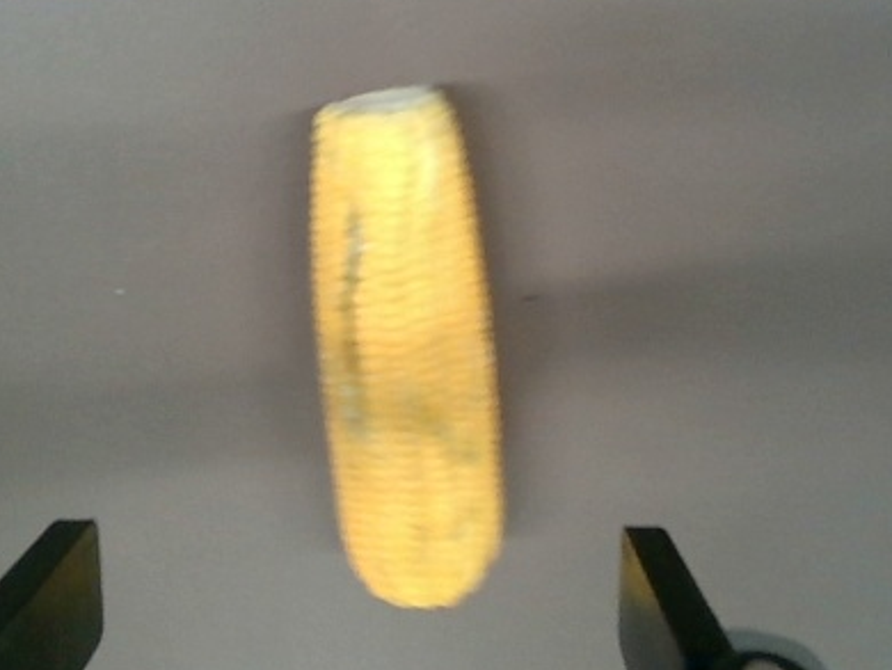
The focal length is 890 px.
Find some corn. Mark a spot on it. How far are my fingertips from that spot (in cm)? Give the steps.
Where the fingertips would meet: at (368, 547), depth ≈ 16.4 cm
Corn: at (403, 323), depth ≈ 23.2 cm
Ahead = object depth - fingertip depth = 23.2 - 16.4 = 6.8 cm
Right of the fingertips ≈ 0.5 cm
Down from the fingertips ≈ -3.4 cm
Straight-line distance = sqrt(ahead^2 + right^2 + down^2) = sqrt(6.8^2 + 0.5^2 + (-3.4)^2) = 7.6 cm
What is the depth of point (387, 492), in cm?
24.7
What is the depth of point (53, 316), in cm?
28.7
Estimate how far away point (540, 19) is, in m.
0.25
